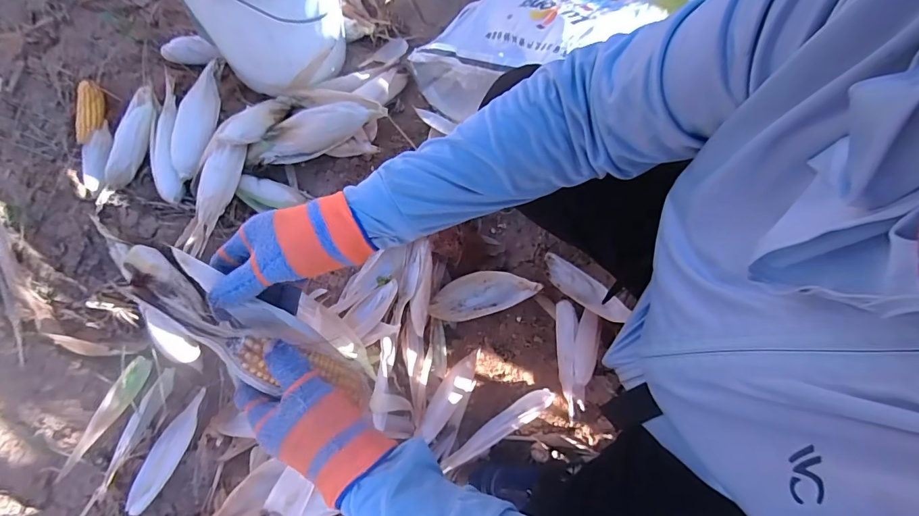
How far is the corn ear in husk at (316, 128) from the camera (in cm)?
82.4
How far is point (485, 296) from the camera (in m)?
0.78
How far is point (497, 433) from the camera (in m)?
0.73
